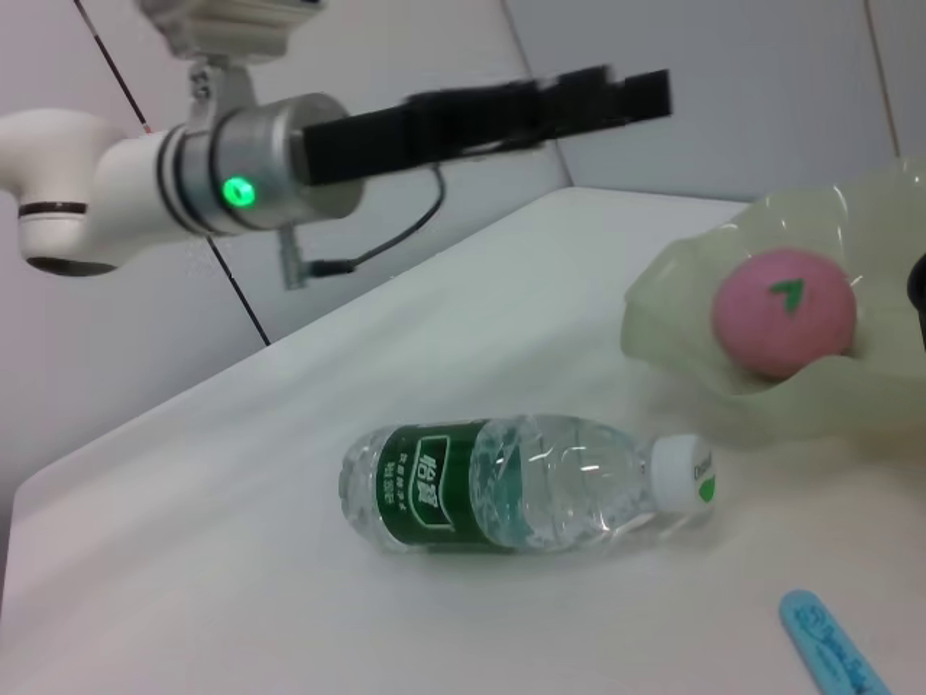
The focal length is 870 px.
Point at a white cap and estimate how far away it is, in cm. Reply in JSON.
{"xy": [683, 474], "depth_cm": 34.7}
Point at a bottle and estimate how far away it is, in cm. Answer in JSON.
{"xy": [541, 484], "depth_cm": 37.7}
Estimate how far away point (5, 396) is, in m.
0.77
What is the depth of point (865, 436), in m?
0.39
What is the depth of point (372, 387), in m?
0.65
